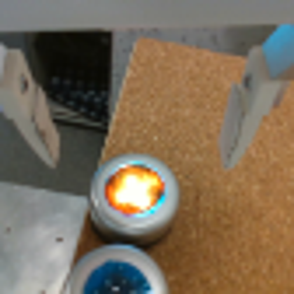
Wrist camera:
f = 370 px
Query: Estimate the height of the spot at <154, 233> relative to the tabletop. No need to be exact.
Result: About 0.03 metres.
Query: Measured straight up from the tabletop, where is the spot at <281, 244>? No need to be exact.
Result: About 0.00 metres.
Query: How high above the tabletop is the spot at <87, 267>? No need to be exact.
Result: About 0.04 metres.
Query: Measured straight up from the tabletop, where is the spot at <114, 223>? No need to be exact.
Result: About 0.03 metres.
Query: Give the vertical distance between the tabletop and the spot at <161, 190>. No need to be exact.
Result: About 0.04 metres.
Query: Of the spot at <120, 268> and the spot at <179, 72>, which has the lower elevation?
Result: The spot at <179, 72>.
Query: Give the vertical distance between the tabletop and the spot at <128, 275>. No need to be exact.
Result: About 0.04 metres.
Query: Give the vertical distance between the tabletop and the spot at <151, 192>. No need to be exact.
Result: About 0.04 metres.
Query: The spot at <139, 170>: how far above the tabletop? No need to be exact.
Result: About 0.04 metres.
